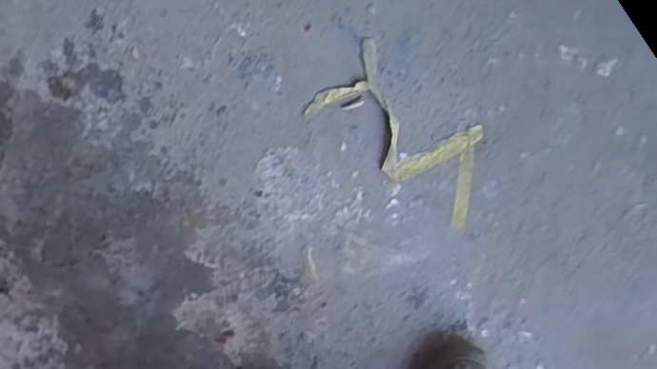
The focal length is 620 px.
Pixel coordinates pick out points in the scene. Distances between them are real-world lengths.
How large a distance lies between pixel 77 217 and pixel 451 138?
0.420m

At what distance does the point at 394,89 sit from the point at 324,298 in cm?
23.7

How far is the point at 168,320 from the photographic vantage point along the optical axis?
27.54 inches

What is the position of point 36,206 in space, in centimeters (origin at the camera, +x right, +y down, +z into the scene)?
(-32.6, 2.5, 69.6)

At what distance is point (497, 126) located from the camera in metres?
0.648

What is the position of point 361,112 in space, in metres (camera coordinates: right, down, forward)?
(0.035, -0.076, 0.654)

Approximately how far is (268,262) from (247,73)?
20.5cm

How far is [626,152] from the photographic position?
0.646 metres

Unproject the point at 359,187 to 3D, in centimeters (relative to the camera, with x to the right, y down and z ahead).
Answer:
(3.3, 0.4, 66.4)

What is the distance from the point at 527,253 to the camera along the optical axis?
0.661 m

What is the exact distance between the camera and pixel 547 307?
0.666 meters

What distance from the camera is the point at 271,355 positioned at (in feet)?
2.281

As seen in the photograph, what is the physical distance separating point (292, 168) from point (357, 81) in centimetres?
11.5

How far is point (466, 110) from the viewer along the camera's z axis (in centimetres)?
64.8

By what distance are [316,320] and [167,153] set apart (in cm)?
24.5

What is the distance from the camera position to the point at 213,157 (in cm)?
67.3

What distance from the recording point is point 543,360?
2.202ft

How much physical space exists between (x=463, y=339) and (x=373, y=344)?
97 mm
